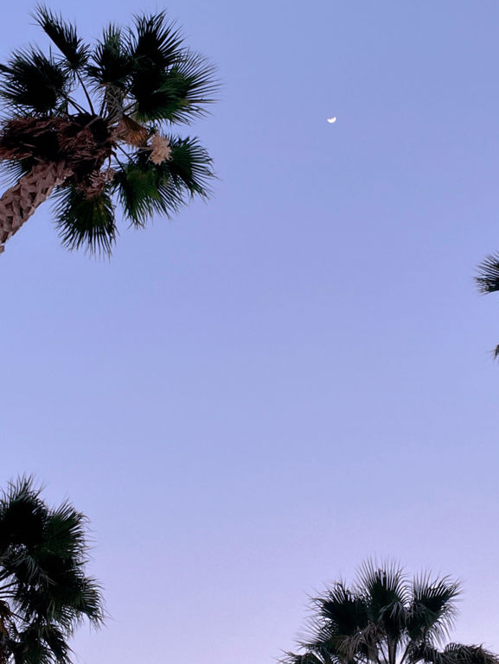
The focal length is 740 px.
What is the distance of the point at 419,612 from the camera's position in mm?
10448

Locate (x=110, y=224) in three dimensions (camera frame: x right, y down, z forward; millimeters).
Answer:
(-1996, -1538, 10559)

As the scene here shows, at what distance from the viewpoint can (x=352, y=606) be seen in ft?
36.1

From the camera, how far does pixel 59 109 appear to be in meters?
9.30

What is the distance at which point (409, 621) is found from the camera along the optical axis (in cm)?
1045

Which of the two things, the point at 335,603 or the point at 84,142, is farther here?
the point at 335,603

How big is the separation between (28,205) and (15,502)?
166 inches

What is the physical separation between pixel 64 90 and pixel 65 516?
18.4 ft

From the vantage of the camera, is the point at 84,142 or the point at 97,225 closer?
the point at 84,142

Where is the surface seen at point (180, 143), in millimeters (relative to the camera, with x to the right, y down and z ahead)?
(-1034, -2819, 11009)

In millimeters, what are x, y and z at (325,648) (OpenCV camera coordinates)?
(1107, 4607, 10824)

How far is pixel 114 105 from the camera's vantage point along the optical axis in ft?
30.7

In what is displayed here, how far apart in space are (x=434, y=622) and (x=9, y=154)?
832cm

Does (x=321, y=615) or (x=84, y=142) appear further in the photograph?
(x=321, y=615)

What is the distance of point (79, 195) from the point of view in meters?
10.3

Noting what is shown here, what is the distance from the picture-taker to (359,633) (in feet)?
33.9

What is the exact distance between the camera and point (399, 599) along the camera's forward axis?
424 inches

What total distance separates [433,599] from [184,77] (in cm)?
818

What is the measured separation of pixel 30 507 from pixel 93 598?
1.51 meters

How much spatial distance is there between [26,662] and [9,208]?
5.90 m

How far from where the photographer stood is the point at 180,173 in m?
11.0
